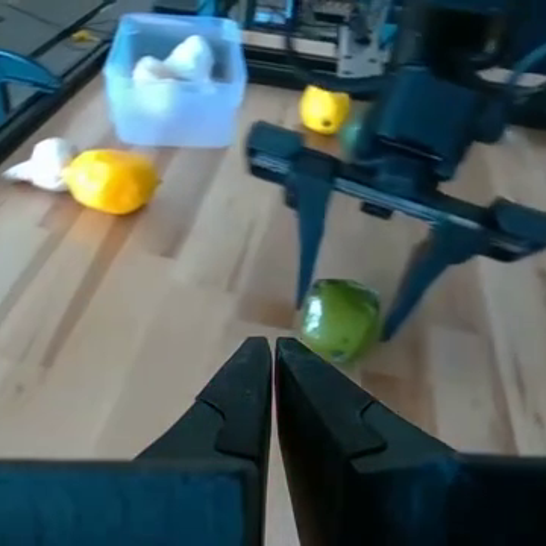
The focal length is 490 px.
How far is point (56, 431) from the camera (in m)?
0.26
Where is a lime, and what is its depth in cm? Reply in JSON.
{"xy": [337, 320], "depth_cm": 27.7}
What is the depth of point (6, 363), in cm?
28.3
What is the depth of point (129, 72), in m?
0.54
